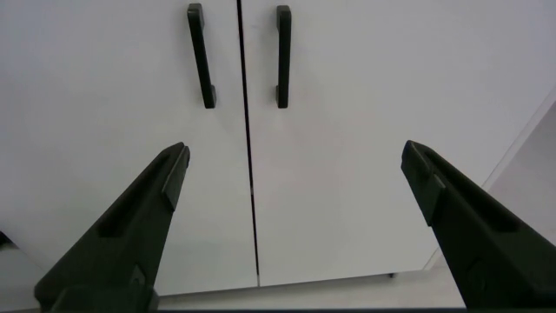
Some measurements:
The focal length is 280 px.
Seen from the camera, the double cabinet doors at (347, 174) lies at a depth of 17.3 in.
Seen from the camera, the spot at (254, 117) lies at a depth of 13.8 in.
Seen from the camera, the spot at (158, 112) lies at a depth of 12.9 in.
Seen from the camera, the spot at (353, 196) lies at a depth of 18.8 in.
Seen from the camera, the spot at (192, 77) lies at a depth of 12.0 in.
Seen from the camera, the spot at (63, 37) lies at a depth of 10.4 in.
